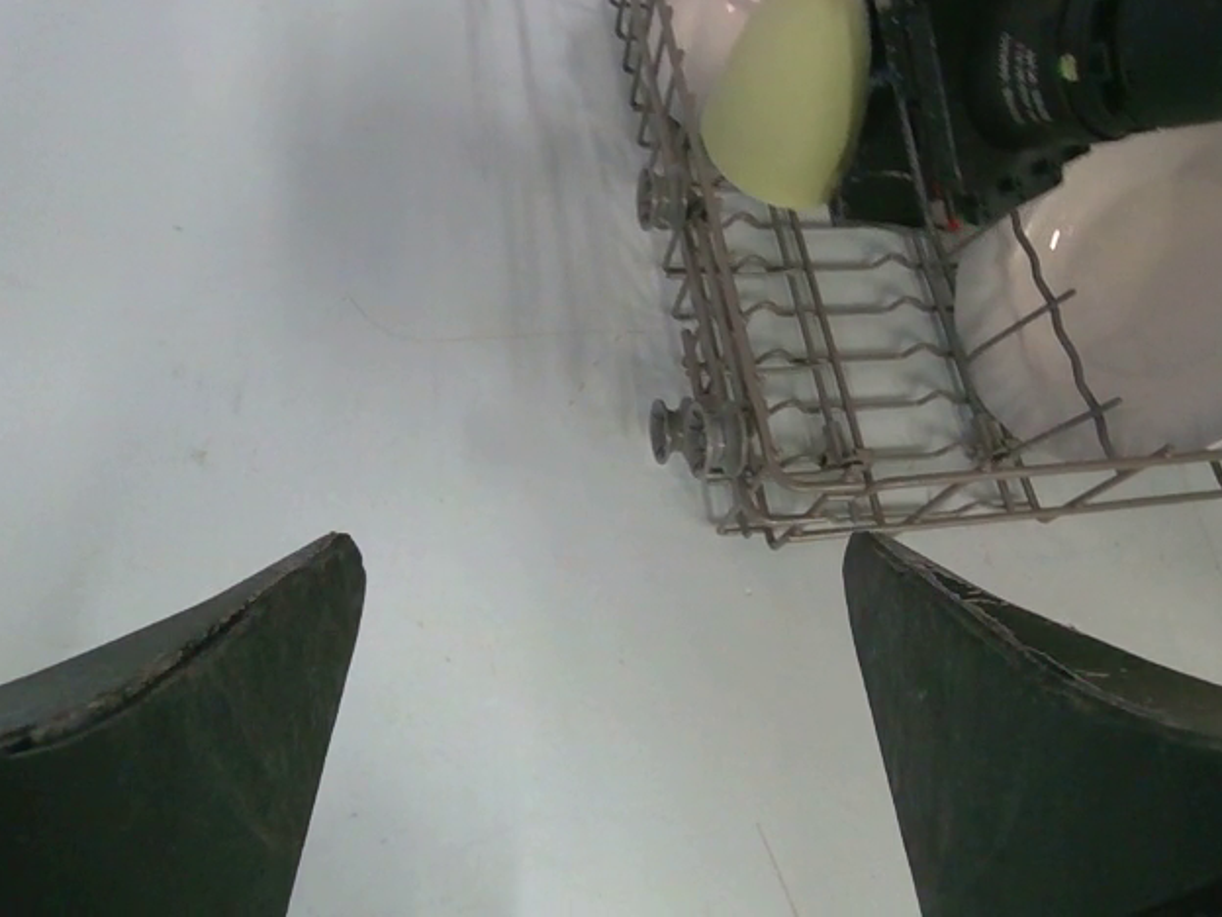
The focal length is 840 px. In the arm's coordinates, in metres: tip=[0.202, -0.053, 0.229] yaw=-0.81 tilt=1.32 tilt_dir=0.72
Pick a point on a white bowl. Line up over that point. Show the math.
White bowl: at (1205, 230)
Going straight down, the gripper lands at: (533, 715)
Offset right in the image ≈ 0.282 m
Offset up in the image ≈ 0.192 m
Image right, in the arm's axes = (cos(yaw), sin(yaw)) = (cos(-0.81), sin(-0.81)) = (0.689, -0.724)
Image up, in the arm's axes = (-sin(yaw), cos(yaw)) = (0.724, 0.689)
Move = offset right * image right + offset up * image up = 0.282 * (0.689, -0.724) + 0.192 * (0.724, 0.689) = (0.333, -0.072) m
Target = tip + move = (0.202, -0.053) + (0.333, -0.072) = (0.535, -0.125) m
Distance to move = sqrt(0.333^2 + (-0.072)^2) = 0.341 m
Already lined up (within 0.02 m)? 0.341 >= 0.02, so no
